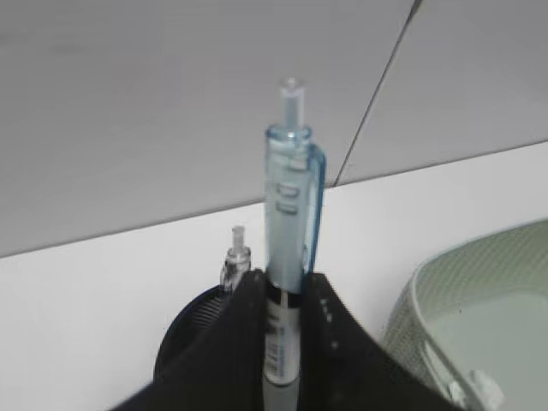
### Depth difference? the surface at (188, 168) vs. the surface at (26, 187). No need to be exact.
5 cm

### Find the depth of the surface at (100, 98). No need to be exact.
24 cm

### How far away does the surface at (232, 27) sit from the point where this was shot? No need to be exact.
24 cm

